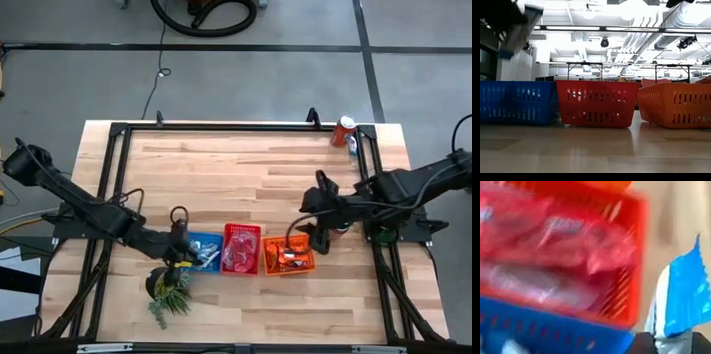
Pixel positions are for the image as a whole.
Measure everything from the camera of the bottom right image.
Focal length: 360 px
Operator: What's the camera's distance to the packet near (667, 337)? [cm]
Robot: ~8.6 cm
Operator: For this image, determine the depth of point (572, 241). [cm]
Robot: ~23.9 cm
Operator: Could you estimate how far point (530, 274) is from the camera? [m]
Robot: ~0.219 m
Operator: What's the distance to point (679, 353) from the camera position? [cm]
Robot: ~8.5 cm
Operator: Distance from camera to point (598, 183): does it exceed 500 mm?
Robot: no
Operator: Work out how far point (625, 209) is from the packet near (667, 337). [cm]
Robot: ~19.5 cm
